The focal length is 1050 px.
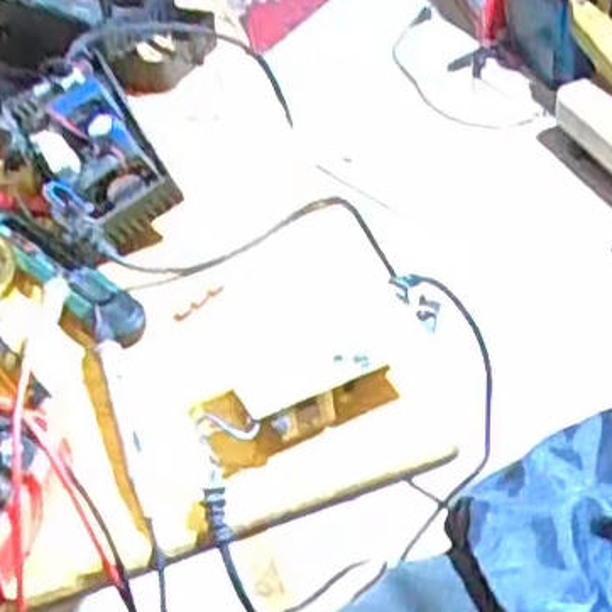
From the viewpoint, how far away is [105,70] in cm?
66.3

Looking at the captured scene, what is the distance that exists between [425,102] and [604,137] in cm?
31.5

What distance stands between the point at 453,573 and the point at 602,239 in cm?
110.8

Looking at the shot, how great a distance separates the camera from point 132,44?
2.449ft

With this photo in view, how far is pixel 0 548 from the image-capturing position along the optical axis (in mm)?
444

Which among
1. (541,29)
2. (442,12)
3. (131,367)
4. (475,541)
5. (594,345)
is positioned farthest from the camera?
(442,12)

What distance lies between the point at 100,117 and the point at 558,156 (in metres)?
1.049

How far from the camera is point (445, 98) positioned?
5.494 feet

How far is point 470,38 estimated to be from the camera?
5.748 ft

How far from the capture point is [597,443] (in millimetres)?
370

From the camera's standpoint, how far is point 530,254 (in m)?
1.527

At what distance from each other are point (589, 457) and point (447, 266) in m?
1.299

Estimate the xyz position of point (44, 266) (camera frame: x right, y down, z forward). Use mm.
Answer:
(-146, -22, 609)

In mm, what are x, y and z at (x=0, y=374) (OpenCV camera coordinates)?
(-160, 37, 571)

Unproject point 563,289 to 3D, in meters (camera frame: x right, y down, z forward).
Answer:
(0.355, -0.022, 1.430)

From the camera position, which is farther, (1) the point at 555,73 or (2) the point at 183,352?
(1) the point at 555,73

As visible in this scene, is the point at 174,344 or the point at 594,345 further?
the point at 594,345

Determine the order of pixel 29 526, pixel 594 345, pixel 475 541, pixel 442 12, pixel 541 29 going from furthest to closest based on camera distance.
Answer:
pixel 442 12
pixel 541 29
pixel 594 345
pixel 29 526
pixel 475 541

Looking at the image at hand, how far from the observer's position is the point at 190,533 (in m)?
0.476

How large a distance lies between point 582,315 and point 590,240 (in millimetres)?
101

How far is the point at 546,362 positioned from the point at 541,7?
535 mm

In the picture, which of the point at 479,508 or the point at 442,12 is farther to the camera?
the point at 442,12

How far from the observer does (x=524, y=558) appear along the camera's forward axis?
0.336 metres
